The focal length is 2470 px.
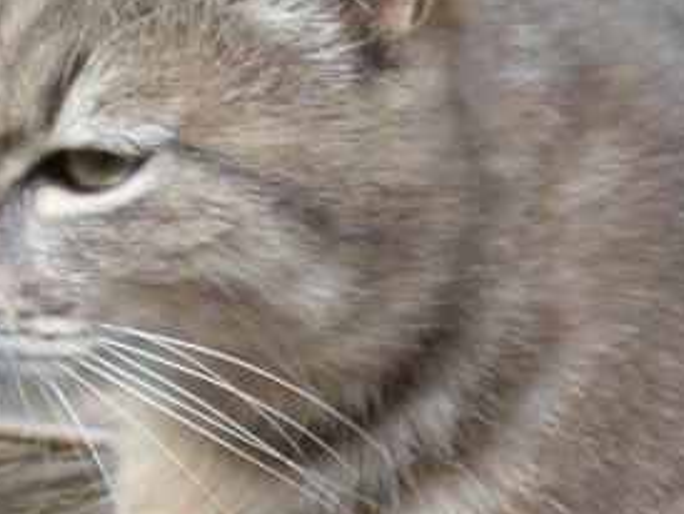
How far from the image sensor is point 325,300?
2.61 meters

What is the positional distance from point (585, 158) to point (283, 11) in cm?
40

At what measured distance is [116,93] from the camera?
8.56 ft

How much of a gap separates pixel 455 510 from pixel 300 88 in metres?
0.50

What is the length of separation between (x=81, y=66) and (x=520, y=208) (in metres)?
0.51

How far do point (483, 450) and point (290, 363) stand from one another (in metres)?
0.24

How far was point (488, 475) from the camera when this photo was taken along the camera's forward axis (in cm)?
272

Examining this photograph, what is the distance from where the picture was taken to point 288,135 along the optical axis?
261 centimetres

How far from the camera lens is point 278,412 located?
8.91 feet

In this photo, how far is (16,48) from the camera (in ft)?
8.70

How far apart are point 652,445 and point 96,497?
93cm

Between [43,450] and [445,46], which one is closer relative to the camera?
[445,46]

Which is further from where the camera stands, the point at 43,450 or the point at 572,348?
the point at 43,450

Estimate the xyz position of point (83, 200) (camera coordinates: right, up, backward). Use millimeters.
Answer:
(-270, 59, -2587)

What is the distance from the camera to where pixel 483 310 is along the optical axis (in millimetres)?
2703

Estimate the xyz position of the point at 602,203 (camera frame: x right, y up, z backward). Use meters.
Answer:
(0.29, 0.06, -2.78)

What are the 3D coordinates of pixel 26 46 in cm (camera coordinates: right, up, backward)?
(-34, 23, -265)

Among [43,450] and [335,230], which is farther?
[43,450]

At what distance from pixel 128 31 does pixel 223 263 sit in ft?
0.90

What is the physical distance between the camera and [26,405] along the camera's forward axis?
2.70 m

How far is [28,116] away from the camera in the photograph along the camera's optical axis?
8.58 ft
